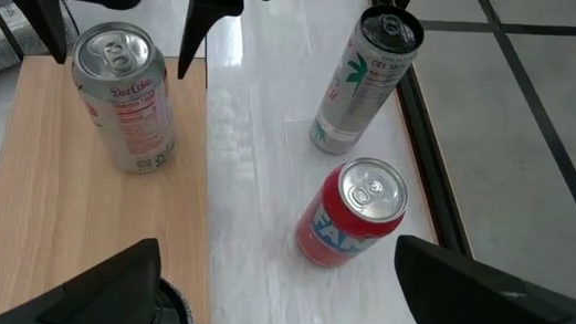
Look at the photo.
Question: Is the red can at pixel (353, 213) left or right of the fingertips from this viewpoint?
Answer: right

Question: Which way in the image, up or down, should the robot move the slim can at pixel (385, 39) to put it at the red can at pixel (353, 213)?
Answer: down

Question: In the photo, does the slim can at pixel (385, 39) sit to the right or to the left of the fingertips?
Answer: right

